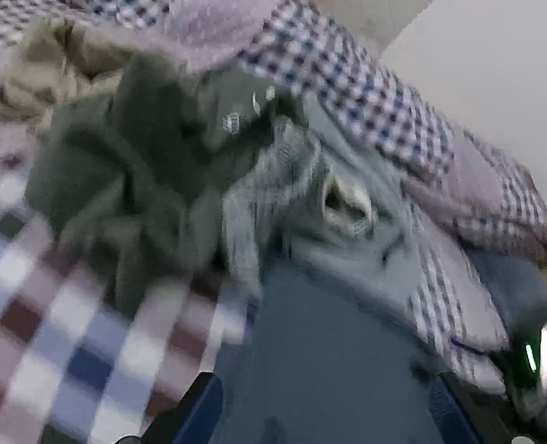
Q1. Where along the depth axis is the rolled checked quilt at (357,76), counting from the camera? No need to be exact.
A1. 79 cm

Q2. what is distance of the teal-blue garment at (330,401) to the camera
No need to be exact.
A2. 22 cm

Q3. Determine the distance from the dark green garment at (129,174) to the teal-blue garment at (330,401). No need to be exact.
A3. 22 cm

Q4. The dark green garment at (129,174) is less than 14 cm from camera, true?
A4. no

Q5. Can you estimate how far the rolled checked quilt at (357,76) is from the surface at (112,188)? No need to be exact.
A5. 75 cm

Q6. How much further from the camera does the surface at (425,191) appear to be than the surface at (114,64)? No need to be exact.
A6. 53 cm

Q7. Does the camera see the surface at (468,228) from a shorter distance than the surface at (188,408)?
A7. no

